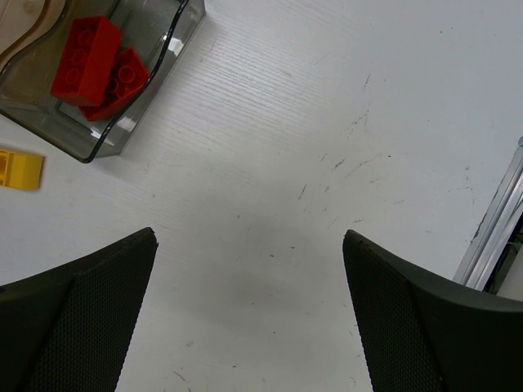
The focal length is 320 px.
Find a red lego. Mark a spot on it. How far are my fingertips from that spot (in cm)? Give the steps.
Where the fingertips would meet: at (248, 236), depth ≈ 14.9 cm
Red lego: at (93, 41), depth ≈ 23.0 cm
Ahead = object depth − fingertip depth = 23.0 − 14.9 = 8.1 cm
Right of the fingertips ≈ -11.6 cm
Down from the fingertips ≈ -13.3 cm
Straight-line distance = √(ahead² + right² + down²) = √(8.1² + (-11.6)² + (-13.3)²) = 19.4 cm
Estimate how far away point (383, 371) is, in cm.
10.0
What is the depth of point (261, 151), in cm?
30.1
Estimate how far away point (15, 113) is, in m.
0.228
